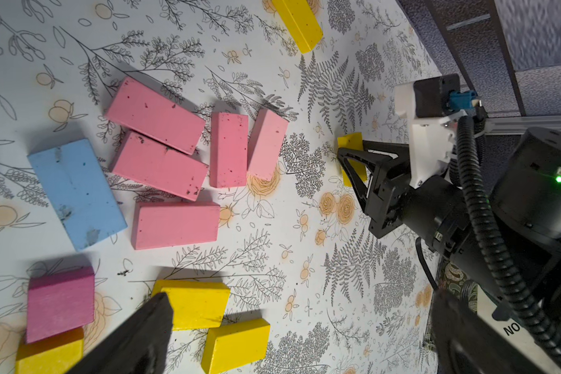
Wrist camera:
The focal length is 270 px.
<question>Camera-to-small magenta cube at x=60, y=303 range in centimeters?</question>
<answer>15.7</answer>
<question>Could you work out how far sideways the hand has to go to line up with the small magenta cube at x=60, y=303 in centimeters? Positive means right.</question>
<answer>-14.0</answer>
<question>Project the fingertip-to-short yellow block at x=48, y=364 vector onto the approach axis: how long is it in centimeters?</question>
<answer>2.3</answer>
<question>What side-to-side motion aligns the claw with the short yellow block at x=48, y=364 in centimeters? Use signs: + is right.</question>
<answer>-14.5</answer>
